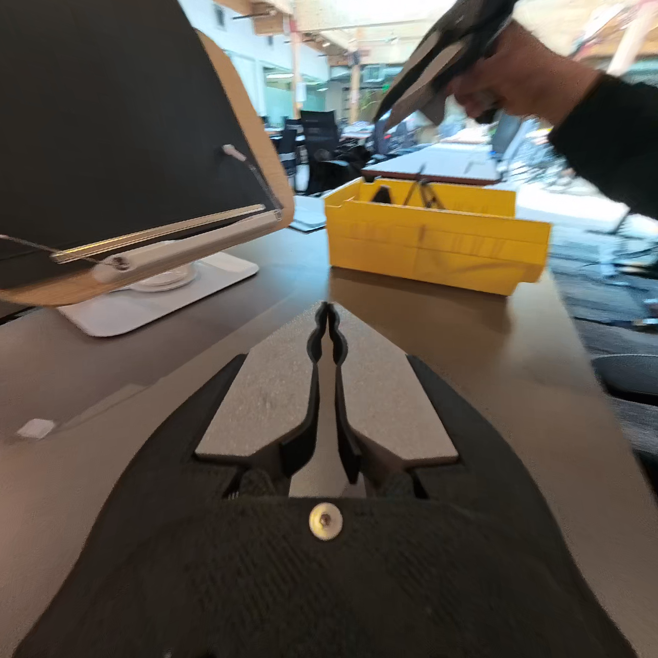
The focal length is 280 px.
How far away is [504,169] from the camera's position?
365.9cm

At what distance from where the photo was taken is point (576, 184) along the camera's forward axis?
4758mm

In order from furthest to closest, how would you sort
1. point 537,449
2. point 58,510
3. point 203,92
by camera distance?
point 203,92 → point 537,449 → point 58,510

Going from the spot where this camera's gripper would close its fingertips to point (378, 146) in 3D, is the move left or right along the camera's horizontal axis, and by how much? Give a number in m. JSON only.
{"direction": "right", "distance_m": 0.532}

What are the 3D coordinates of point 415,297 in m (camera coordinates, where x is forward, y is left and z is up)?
(0.371, -0.117, 0.043)

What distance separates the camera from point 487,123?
0.356 metres

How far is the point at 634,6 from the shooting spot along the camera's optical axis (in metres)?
4.119

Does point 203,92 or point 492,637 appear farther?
point 203,92

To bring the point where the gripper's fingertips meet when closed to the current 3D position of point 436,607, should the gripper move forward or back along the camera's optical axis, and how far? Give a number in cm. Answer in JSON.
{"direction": "back", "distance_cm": 11.2}

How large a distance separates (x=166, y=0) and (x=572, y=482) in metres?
0.578

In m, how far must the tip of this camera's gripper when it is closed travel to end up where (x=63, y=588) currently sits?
0.129

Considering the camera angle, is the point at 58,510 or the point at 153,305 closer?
the point at 58,510

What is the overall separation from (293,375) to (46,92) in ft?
1.011

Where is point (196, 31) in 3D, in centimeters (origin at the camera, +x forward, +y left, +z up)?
(31.9, 15.3, 34.4)

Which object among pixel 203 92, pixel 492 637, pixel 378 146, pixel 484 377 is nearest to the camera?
pixel 492 637

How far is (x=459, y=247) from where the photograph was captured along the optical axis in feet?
1.170

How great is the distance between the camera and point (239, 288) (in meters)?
0.380

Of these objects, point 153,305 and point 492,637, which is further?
point 153,305

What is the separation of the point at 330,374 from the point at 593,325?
2.113m

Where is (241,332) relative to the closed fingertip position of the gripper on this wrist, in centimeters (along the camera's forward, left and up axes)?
(14.9, 9.5, -1.8)

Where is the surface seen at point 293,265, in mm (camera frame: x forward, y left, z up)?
(448, 57, 103)

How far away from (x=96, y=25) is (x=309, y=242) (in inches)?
13.79

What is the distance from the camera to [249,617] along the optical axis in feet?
0.130

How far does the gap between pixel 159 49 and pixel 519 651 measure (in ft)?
1.507

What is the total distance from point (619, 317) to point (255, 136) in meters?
2.350

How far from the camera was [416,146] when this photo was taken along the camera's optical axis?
428.0 cm

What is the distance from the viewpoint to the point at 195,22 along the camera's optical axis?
4.993m
